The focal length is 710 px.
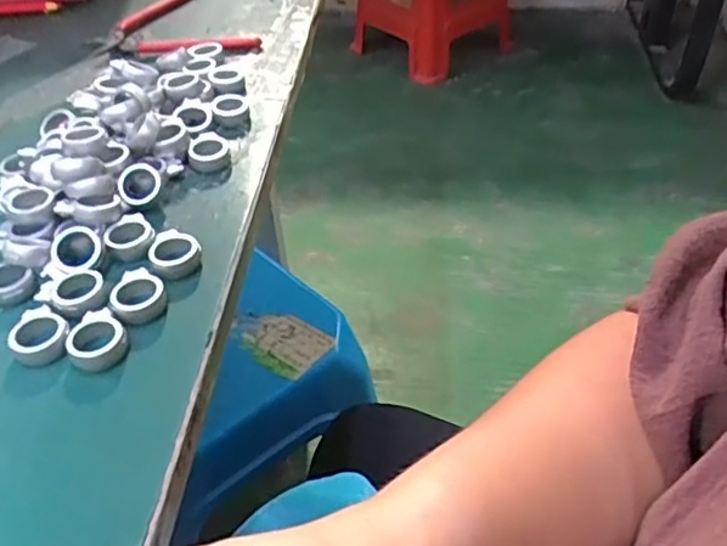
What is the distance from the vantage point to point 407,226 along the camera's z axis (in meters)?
1.55

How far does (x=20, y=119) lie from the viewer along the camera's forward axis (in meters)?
0.50

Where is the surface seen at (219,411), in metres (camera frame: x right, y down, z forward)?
(-0.123, 0.119, 0.606)

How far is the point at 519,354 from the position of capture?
4.238 ft

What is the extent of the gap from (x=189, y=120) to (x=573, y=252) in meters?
1.12

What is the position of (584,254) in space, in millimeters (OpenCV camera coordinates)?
(447, -37, 1443)

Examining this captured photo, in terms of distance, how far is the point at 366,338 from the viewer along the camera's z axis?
4.223 feet

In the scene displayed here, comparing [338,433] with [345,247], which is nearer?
[338,433]

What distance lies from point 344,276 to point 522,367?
1.254 ft

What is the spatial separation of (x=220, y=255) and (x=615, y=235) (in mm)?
1281

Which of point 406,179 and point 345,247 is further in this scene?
point 406,179

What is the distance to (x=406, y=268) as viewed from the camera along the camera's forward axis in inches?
56.83

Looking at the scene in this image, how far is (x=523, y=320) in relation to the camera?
1.34 meters

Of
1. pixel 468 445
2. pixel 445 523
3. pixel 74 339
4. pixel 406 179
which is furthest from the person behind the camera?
pixel 406 179

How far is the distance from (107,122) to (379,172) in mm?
1305

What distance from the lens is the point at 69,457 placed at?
0.29m

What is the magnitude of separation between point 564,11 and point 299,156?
110.1cm

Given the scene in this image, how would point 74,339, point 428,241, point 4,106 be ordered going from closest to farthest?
point 74,339, point 4,106, point 428,241

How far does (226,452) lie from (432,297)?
0.82 m

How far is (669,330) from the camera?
0.975 ft

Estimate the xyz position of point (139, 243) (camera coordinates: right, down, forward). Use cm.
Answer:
(-11.8, -1.5, 37.1)

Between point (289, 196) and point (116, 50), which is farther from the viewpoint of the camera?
point (289, 196)

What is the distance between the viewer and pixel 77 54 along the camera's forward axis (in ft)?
1.86
